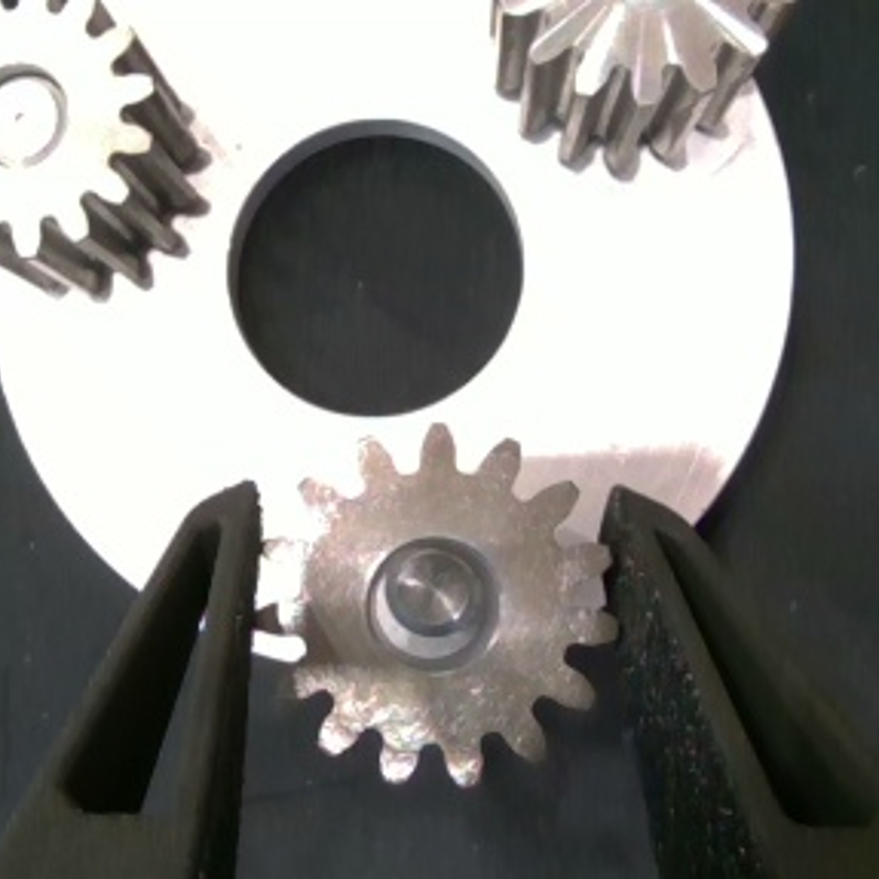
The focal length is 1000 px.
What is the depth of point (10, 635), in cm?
18.7
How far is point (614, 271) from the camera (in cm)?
17.0
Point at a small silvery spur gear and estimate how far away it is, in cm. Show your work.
Position in the image: (439, 614)
Edge pixels: (418, 468), (483, 768)
Size in pixels = √((483 - 418)² + (768 - 468)²) = 307 px
Physical size ≈ 3.6 cm
Depth = focal length · physical size / size in pixels = 1000 · 3.6 / 307 = 11.7 cm
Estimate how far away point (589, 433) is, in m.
0.171
